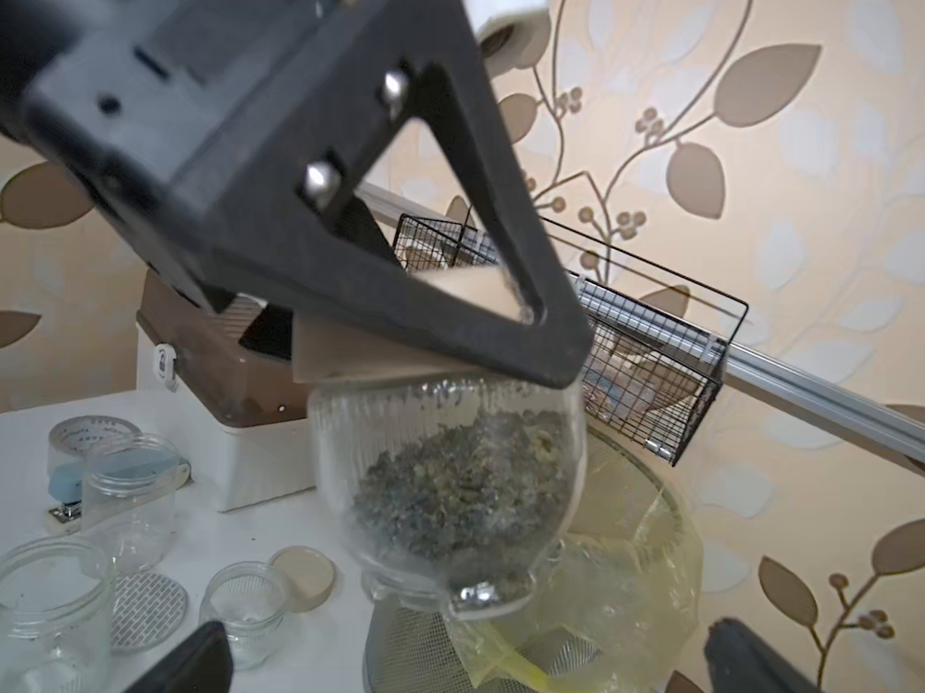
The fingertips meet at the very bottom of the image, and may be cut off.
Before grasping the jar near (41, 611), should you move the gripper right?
Nope
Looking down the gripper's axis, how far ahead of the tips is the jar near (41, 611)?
17.6 centimetres
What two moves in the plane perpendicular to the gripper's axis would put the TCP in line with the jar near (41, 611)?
Left: 30.9 centimetres; down: 20.8 centimetres
